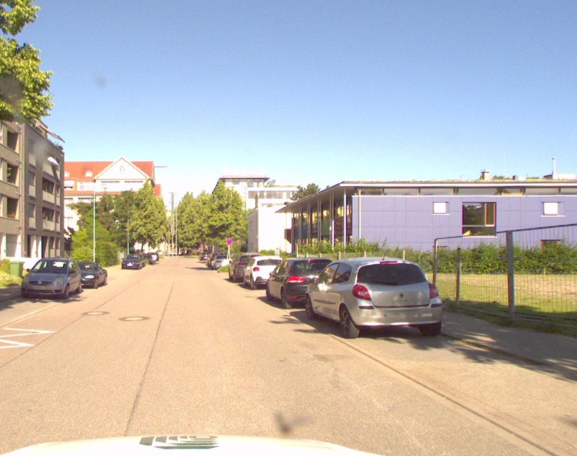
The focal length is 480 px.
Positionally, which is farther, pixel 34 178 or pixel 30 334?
pixel 34 178

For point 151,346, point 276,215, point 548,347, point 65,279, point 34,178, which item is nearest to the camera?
point 151,346

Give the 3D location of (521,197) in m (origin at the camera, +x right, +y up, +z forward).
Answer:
(17.60, 2.22, 43.99)

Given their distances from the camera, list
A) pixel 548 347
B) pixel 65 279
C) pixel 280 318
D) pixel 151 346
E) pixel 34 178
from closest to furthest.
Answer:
1. pixel 151 346
2. pixel 548 347
3. pixel 280 318
4. pixel 65 279
5. pixel 34 178

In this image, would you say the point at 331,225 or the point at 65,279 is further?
the point at 331,225

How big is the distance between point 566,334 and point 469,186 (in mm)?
34834

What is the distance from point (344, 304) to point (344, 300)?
8 centimetres

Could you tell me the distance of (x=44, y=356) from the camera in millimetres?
6747

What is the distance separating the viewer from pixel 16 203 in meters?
37.3

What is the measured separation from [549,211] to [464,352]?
40466mm

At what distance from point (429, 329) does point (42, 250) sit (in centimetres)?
4277

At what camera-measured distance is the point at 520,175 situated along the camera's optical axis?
44625 millimetres

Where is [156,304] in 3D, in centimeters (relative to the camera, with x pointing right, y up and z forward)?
(-421, -240, 1444)

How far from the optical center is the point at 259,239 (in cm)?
7596

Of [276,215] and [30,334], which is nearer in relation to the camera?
[30,334]

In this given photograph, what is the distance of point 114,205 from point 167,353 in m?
68.5

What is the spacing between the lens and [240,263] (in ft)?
85.9

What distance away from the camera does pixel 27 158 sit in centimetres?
3874

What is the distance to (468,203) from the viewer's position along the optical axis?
48.4 meters

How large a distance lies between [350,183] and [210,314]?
29.8 m

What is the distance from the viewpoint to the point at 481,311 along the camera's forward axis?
12.6 m

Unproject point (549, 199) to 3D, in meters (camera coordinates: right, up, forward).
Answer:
(19.75, 2.03, 44.46)

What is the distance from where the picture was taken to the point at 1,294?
15.7 metres
